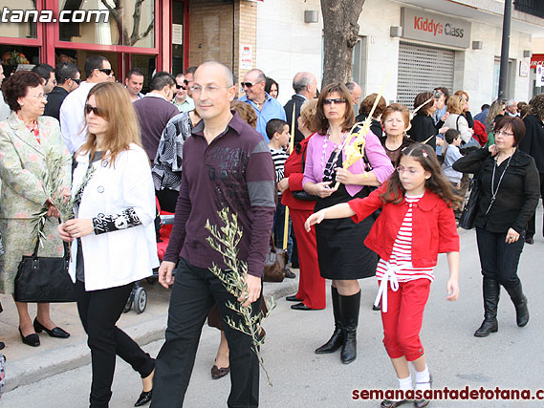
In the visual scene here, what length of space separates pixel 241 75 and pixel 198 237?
10.1m

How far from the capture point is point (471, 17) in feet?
72.1

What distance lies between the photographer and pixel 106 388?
3.62 meters

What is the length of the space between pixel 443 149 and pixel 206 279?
7889 millimetres

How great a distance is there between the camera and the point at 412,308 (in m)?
3.94

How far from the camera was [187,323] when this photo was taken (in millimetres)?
3378

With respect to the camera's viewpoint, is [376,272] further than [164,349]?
Yes

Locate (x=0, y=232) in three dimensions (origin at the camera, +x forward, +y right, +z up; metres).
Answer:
(4.82, -2.05, -0.22)

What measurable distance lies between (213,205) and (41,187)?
6.85 feet

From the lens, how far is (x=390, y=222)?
4.12m

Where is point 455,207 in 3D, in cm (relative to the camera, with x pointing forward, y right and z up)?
(405, 117, -2)

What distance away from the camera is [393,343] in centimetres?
401

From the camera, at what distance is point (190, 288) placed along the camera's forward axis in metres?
3.40

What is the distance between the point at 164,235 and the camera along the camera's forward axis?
6.37 m

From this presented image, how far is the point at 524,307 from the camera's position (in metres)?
5.65

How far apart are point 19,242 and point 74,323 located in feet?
3.04

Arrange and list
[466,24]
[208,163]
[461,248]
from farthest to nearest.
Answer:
[466,24] → [461,248] → [208,163]

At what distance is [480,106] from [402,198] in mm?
20834

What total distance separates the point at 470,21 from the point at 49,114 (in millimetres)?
18800

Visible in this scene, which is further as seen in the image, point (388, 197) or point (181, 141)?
point (181, 141)

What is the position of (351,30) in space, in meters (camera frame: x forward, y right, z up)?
(9.72, 1.21, 2.66)

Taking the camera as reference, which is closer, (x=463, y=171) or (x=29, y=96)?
(x=29, y=96)

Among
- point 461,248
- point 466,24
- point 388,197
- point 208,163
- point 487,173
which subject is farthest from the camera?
point 466,24
